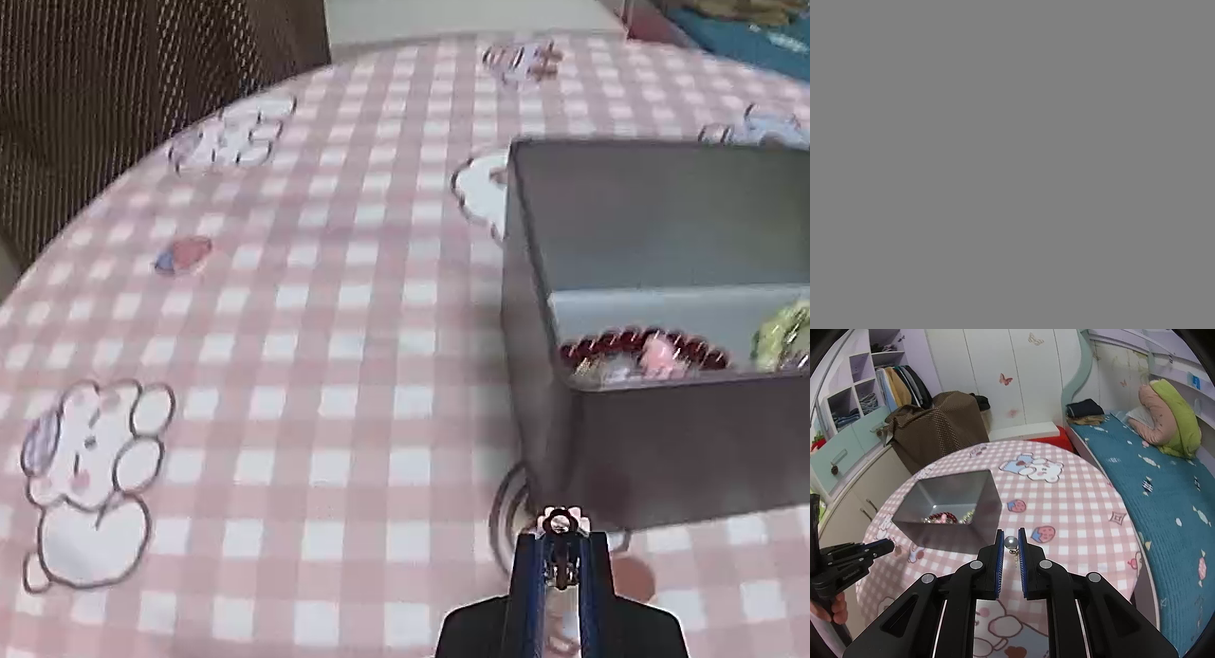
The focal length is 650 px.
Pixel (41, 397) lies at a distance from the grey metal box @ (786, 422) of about 25.2 centimetres.
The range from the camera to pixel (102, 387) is 22.9 centimetres.
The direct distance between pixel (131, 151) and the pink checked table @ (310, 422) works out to 71.9 centimetres.
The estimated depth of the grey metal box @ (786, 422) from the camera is 13.3 centimetres.
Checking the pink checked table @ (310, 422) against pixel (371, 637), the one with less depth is pixel (371, 637).
